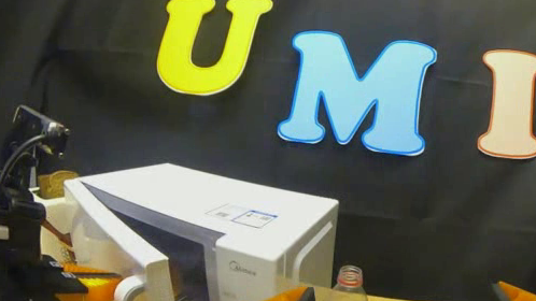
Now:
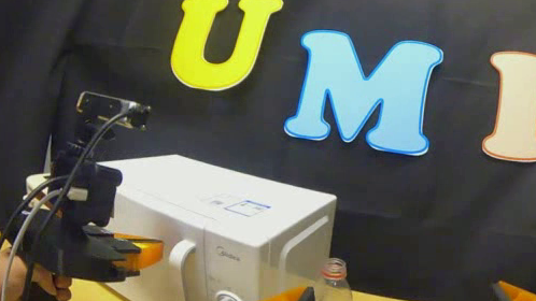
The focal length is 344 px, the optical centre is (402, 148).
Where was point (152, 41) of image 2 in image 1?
[137, 45]
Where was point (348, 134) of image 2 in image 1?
[343, 136]
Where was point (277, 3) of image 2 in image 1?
[266, 4]
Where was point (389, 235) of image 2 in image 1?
[388, 236]
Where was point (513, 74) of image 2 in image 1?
[506, 72]
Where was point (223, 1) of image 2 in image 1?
[209, 2]
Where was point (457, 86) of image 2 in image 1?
[451, 85]
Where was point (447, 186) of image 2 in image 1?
[444, 185]
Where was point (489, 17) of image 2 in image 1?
[480, 16]
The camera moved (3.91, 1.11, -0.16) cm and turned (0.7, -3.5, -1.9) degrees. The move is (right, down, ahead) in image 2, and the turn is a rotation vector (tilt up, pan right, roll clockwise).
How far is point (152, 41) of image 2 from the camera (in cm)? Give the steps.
In image 1: (137, 45)
Lens distortion: too large to triangulate
Depth: about 78.6 cm
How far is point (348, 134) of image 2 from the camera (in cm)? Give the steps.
In image 1: (343, 136)
Lens distortion: small
Corrected for the turn = (343, 136) rotated by (-0.7, 3.5, 1.9) degrees = (365, 139)
Disparity in x = 365 - 348 = 17 px
Pixels from centre = 365 - 402 = -37 px
Depth = (focal length * move right - pixels from centre * move ahead) / disparity = (344 * 3.91 - (-37) * (-0.16)) / 17 = (1345.04 - 5.92) / 17 = 1339.12 / 17 = 78.8 cm
